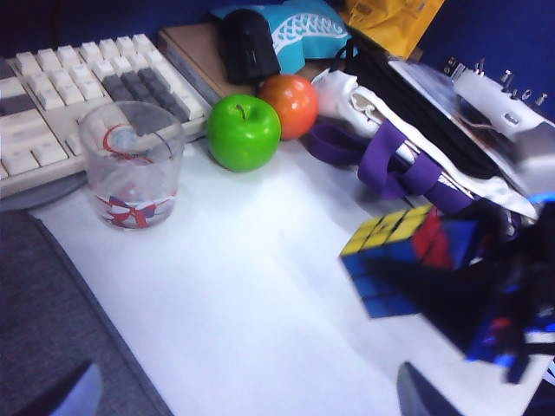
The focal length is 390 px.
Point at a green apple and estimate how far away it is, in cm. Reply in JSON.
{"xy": [244, 123], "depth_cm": 39.4}
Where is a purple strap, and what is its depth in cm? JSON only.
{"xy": [330, 143], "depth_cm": 47.4}
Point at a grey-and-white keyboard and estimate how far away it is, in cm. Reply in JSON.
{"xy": [50, 87], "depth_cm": 36.8}
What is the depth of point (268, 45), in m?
0.479
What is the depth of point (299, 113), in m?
0.450
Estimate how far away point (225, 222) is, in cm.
39.2
